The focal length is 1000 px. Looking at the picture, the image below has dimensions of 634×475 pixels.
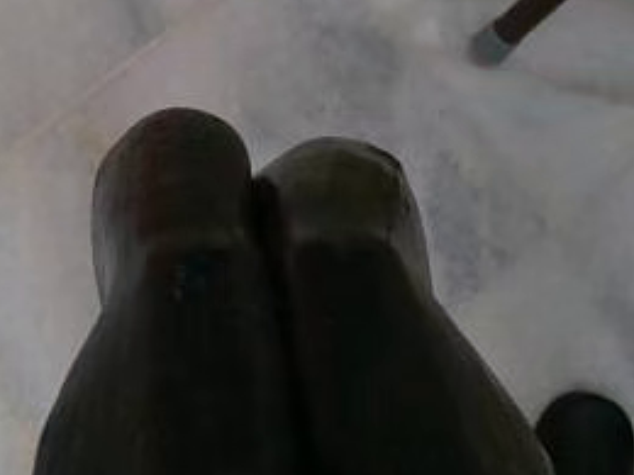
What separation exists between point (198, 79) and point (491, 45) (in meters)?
0.200

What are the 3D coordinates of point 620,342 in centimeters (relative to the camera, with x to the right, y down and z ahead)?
(19.7, 6.8, 70.9)

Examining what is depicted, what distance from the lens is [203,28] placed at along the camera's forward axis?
65.4 cm

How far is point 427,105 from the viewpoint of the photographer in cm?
68.4

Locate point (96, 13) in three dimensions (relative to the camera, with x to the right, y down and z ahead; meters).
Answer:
(-0.148, -0.149, 0.640)

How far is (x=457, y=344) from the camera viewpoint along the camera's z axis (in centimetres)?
7.4

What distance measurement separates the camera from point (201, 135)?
0.097 metres

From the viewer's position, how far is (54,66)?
2.079 ft

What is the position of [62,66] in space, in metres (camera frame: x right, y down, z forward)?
(-0.170, -0.112, 0.634)

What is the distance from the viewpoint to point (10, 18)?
24.74 inches

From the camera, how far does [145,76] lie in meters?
0.645

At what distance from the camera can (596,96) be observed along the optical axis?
2.331 feet

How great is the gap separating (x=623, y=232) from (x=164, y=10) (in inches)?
13.55

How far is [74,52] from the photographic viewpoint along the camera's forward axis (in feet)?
2.088

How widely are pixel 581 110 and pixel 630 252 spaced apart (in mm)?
101
